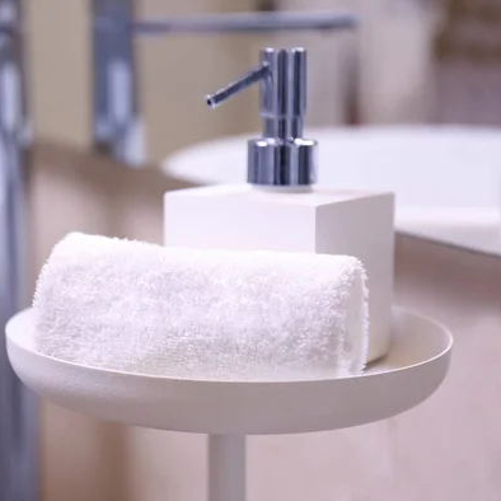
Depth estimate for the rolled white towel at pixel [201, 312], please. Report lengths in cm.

67.9 centimeters.

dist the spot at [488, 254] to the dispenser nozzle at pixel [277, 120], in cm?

14.5 centimeters.

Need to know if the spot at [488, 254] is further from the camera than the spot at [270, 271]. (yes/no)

Yes.

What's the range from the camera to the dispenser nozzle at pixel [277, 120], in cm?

74.6 centimeters.

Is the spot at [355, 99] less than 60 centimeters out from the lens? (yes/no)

No.

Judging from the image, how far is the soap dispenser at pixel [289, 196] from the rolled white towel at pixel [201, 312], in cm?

8.1 centimeters.

